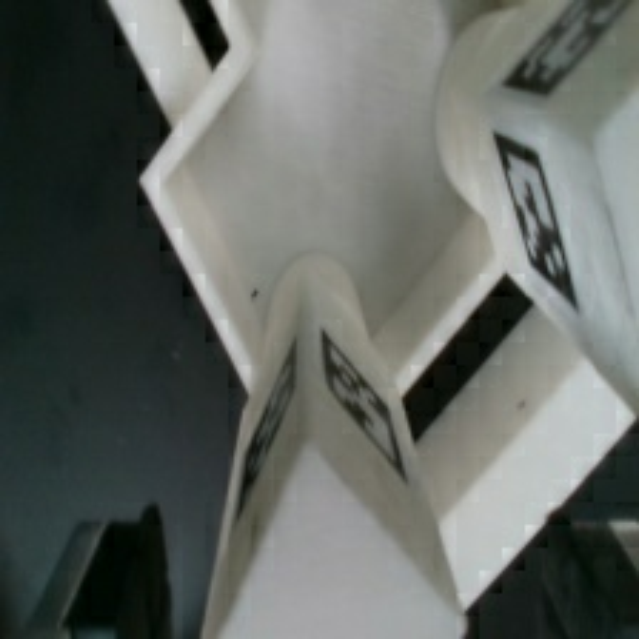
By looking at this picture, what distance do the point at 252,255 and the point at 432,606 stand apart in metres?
0.096

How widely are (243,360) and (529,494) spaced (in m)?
0.089

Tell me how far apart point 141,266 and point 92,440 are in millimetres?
41

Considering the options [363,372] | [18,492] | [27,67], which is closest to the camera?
[363,372]

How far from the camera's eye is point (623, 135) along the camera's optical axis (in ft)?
0.199

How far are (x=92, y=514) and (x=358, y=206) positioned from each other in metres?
0.113

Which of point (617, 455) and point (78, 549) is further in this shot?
point (617, 455)

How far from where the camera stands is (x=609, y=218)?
0.205 feet

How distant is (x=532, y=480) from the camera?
0.137 m

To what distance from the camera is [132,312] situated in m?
0.151

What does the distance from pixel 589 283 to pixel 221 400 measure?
0.117m

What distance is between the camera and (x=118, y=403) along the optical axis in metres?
0.156

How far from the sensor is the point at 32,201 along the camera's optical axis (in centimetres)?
14.3

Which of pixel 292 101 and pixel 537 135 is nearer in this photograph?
pixel 537 135

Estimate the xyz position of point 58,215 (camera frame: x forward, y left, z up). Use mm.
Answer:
(144, 85, 18)

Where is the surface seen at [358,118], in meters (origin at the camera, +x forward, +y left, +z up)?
(0.143, -0.011, 0.035)

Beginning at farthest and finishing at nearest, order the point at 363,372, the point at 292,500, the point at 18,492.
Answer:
the point at 18,492 > the point at 363,372 > the point at 292,500

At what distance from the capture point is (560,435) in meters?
0.136

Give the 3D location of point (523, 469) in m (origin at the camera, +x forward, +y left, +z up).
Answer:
(0.137, -0.060, -0.026)

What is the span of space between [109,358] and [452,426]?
11.8cm

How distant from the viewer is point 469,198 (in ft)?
0.437

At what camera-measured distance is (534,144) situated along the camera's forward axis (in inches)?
3.14

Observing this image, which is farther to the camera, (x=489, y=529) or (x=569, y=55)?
(x=489, y=529)
